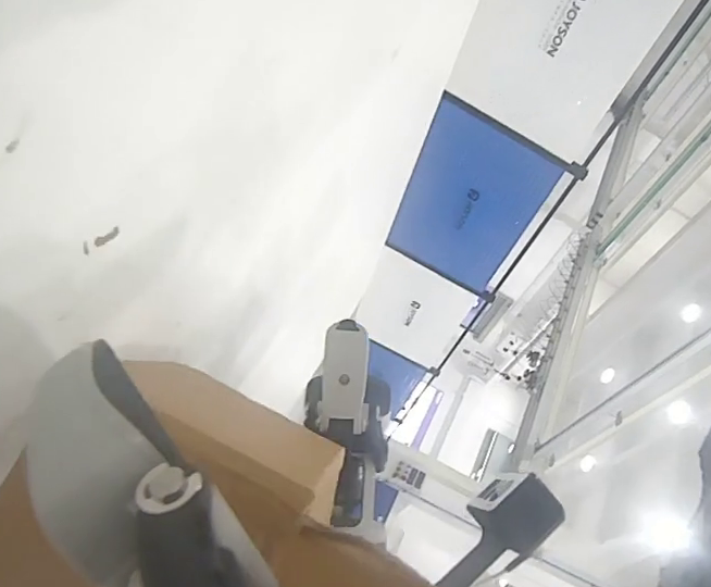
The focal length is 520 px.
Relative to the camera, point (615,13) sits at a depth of 2.43 m.
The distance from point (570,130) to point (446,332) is 2.15 m.
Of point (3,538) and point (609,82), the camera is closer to point (3,538).
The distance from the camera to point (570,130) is 2.93 m.
